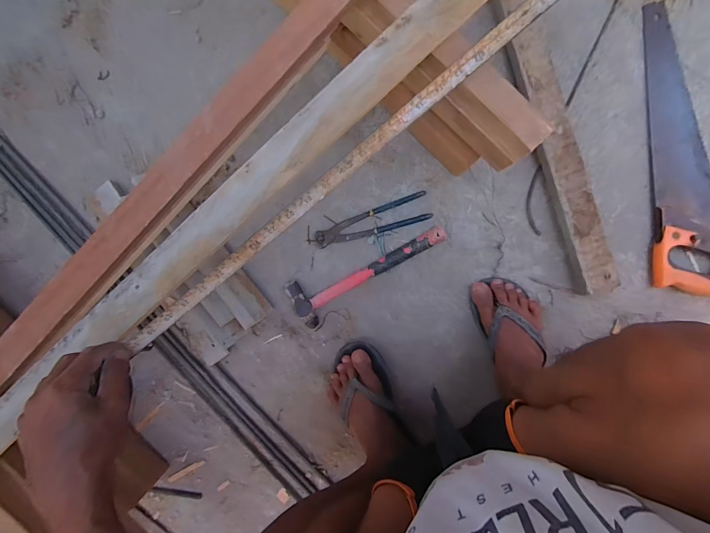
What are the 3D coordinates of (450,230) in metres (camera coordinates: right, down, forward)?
(0.181, -0.067, 0.661)

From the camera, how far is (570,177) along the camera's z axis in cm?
59.9

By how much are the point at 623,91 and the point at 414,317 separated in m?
0.54

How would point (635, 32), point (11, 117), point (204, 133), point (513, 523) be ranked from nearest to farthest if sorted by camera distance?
point (513, 523) < point (204, 133) < point (635, 32) < point (11, 117)

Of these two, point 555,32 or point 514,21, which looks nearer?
point 514,21

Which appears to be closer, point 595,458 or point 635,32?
point 595,458

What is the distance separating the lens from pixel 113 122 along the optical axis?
67.6 centimetres

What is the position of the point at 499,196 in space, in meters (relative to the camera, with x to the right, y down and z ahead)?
(0.269, -0.130, 0.654)

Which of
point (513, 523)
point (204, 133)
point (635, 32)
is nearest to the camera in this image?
point (513, 523)

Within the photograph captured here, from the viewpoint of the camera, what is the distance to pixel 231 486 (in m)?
0.70

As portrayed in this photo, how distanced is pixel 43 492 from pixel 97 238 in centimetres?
26.7

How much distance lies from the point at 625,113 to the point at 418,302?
0.49 metres

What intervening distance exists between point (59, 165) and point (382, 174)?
24.60 inches

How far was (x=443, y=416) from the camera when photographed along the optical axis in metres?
0.52

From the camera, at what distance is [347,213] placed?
0.67 m

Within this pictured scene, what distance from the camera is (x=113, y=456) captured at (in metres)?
0.32

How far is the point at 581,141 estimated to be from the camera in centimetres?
62.3

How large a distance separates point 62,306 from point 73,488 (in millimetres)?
231

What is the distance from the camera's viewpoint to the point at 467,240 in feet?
2.16

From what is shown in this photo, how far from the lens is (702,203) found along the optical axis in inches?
23.35

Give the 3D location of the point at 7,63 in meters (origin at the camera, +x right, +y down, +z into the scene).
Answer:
(-0.669, -0.392, 0.677)

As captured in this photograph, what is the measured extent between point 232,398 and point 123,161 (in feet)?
1.66

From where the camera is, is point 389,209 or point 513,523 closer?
point 513,523
